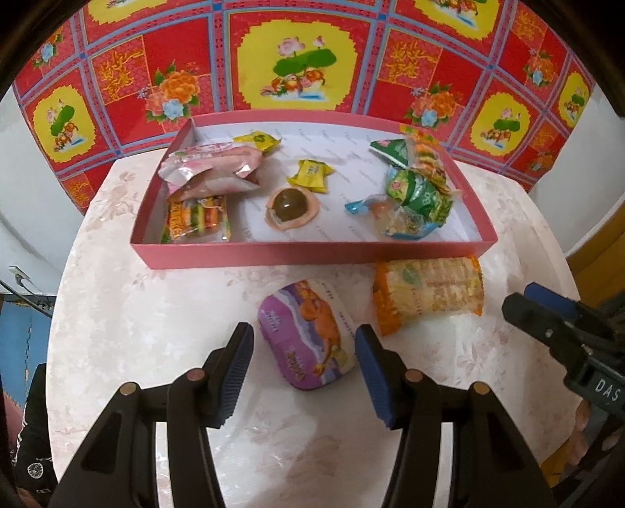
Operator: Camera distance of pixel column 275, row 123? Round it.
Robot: approx. 23 centimetres
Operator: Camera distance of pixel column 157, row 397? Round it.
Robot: approx. 7 centimetres
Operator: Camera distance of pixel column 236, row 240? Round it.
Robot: approx. 16 centimetres
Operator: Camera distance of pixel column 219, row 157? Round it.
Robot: approx. 13 centimetres
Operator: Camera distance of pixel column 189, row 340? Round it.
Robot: approx. 13 centimetres
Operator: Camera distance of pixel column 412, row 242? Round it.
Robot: approx. 14 centimetres
